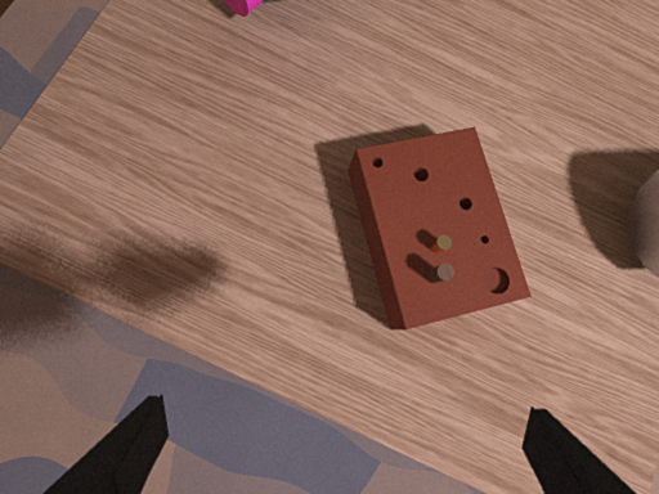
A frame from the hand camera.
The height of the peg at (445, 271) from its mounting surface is 0.017m.
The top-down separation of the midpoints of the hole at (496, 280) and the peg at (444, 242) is 0.040m.
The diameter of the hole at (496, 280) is 0.016m.
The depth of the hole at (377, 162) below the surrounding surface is 0.006m.
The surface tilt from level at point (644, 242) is 90 degrees.
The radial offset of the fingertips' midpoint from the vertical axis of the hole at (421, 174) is 0.131m.
